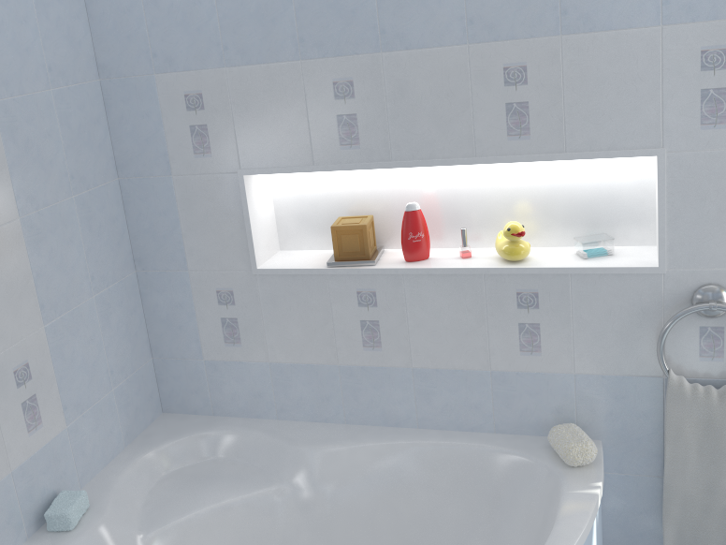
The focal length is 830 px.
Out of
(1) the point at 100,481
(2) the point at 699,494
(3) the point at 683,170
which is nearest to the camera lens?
(3) the point at 683,170

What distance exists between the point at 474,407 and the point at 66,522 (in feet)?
4.18

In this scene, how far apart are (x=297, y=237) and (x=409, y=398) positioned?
0.67m

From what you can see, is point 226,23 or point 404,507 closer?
point 226,23

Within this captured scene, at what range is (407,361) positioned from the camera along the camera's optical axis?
270cm

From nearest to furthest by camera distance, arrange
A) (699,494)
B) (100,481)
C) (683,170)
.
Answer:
(683,170), (699,494), (100,481)

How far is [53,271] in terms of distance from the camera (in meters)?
2.48

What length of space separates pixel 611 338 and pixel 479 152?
672 millimetres

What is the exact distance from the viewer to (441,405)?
2.71 metres

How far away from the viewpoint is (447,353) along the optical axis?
8.67 ft

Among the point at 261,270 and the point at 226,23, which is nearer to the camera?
the point at 226,23

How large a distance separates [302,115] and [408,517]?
1.31 metres

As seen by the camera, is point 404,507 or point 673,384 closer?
point 673,384

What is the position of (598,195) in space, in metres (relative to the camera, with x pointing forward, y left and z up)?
(2.53, -0.71, 0.23)

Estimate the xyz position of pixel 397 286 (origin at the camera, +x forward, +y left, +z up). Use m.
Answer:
(2.62, -0.11, -0.04)

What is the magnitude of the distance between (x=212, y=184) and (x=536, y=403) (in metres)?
1.24

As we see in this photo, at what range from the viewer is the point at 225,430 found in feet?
9.52

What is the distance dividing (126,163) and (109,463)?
3.28 ft

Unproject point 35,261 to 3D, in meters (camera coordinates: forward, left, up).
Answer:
(2.40, 0.96, 0.03)

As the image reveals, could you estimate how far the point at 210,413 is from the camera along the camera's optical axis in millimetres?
3002

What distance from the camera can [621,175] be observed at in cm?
249

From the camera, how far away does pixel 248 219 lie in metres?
2.69

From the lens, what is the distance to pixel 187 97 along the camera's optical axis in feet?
8.59
